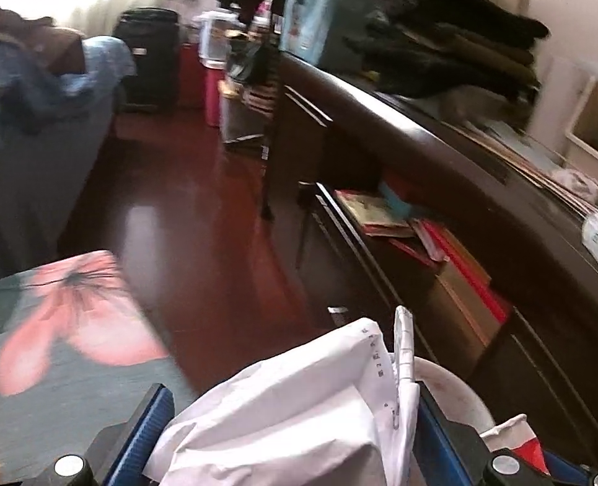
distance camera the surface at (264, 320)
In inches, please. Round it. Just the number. 42
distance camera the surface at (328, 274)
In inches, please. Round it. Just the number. 35
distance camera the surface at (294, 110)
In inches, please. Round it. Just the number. 43
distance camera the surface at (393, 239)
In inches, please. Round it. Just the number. 31
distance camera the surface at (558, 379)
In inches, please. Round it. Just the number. 12
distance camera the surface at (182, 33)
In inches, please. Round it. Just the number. 90
